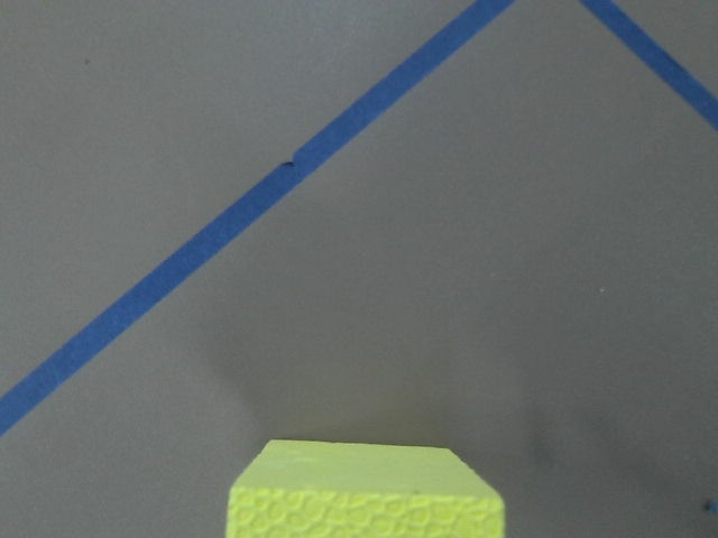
Please tell me the depth of pixel (668, 344) as seen from the camera. Tell me briefly.
The picture puts pixel (668, 344) at a depth of 186 mm.

Please tell me the depth of pixel (146, 314) as seen from the camera. Tell me briefly.
The picture puts pixel (146, 314) at a depth of 182 mm.

Please tell me the depth of pixel (393, 276) as seen from the camera. Tell me briefly.
The picture puts pixel (393, 276) at a depth of 187 mm.

Please tell me the depth of pixel (433, 95) as seen from the camera. Tell me briefly.
The picture puts pixel (433, 95) at a depth of 197 mm.

Please tell me the depth of pixel (544, 441) as seen from the camera. Tell me briefly.
The picture puts pixel (544, 441) at a depth of 180 mm.

